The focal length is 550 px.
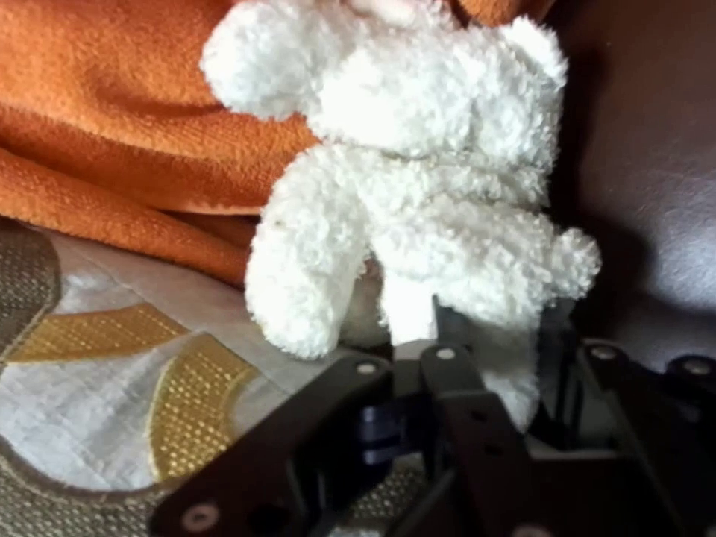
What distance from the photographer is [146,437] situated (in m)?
0.141

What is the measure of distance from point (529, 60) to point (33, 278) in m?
0.176

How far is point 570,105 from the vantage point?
0.709ft

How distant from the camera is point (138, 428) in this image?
0.143 meters

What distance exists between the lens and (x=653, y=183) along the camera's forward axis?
0.198m

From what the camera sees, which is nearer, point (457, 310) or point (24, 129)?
point (457, 310)

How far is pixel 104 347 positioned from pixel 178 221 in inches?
2.45

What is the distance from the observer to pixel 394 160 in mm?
183

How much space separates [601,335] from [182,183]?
169 mm

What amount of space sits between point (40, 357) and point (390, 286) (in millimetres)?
100

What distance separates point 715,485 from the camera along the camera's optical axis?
75 millimetres

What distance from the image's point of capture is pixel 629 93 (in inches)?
8.04

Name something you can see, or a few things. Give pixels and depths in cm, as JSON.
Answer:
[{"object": "bear", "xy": [429, 104], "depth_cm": 17.9}]

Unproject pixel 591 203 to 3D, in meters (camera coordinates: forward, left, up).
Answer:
(0.211, -0.092, 0.025)

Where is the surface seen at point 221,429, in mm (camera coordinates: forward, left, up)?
(145, 35, -42)

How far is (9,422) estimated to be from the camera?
14.2 cm
